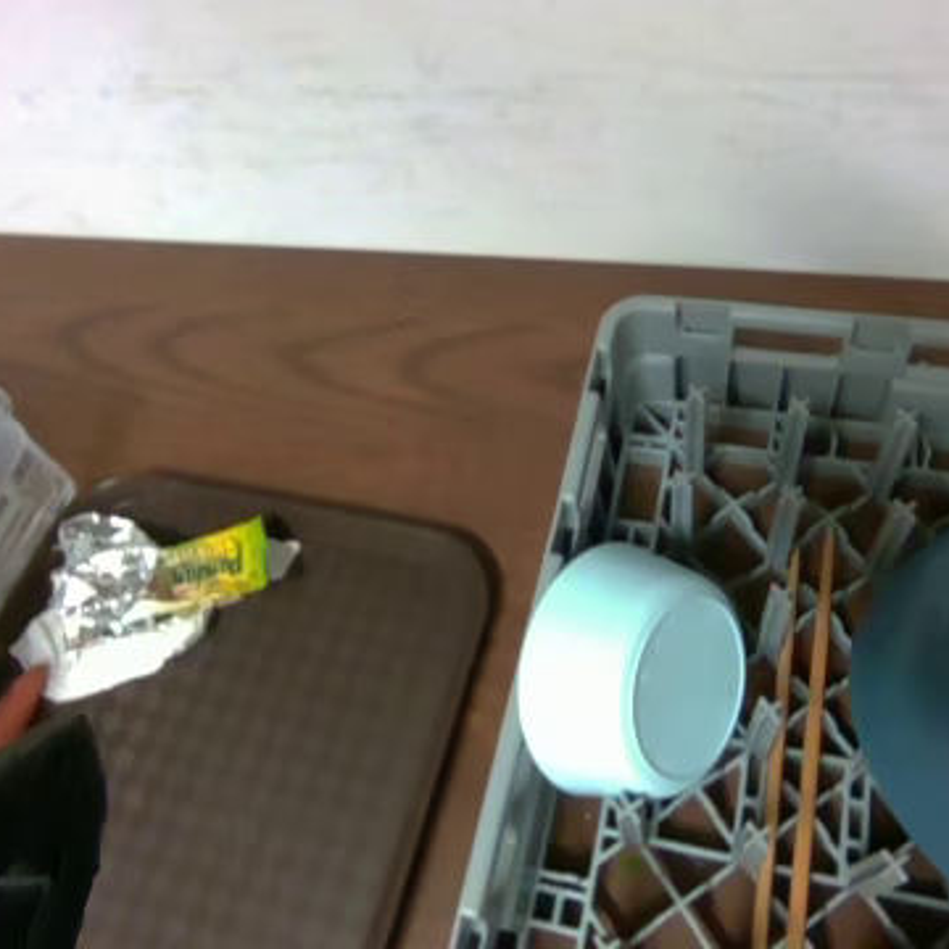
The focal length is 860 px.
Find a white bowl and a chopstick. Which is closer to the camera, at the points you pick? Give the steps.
White bowl: pixel (628, 681), depth ≈ 35.2 cm
Chopstick: pixel (786, 647), depth ≈ 45.2 cm
Comparison: 35.2 < 45.2
Closer: white bowl
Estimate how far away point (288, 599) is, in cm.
52.4
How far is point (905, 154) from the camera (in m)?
0.513
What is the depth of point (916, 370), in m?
0.467
